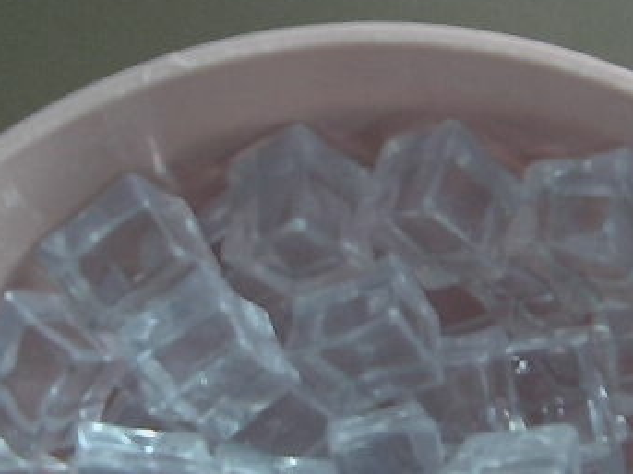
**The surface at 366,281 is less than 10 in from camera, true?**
Yes

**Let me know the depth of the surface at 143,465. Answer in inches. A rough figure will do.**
I'd say 6 in.

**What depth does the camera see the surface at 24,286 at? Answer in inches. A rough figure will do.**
6 in, roughly.

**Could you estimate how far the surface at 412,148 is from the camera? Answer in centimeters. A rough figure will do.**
I'd estimate 16 cm.

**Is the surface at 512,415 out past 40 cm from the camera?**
No

